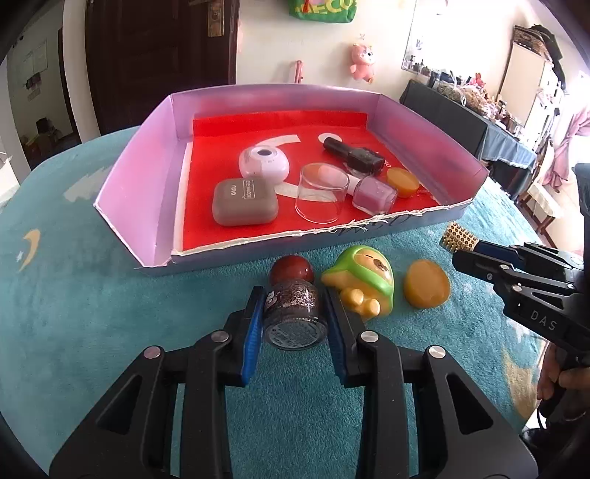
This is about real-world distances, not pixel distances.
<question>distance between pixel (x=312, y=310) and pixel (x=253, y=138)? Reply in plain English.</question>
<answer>Pixel (x=253, y=138) lies at a distance from pixel (x=312, y=310) of about 0.230 m.</answer>
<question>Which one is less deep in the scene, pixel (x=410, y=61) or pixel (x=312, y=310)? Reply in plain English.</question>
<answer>Out of pixel (x=410, y=61) and pixel (x=312, y=310), closest to the camera is pixel (x=312, y=310).</answer>
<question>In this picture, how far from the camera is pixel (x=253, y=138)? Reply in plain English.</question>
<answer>Along the camera's viewing axis, pixel (x=253, y=138) is 0.260 m out.</answer>
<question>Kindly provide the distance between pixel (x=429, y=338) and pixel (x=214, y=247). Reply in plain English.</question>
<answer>The distance separating pixel (x=429, y=338) and pixel (x=214, y=247) is roughly 0.143 m.</answer>
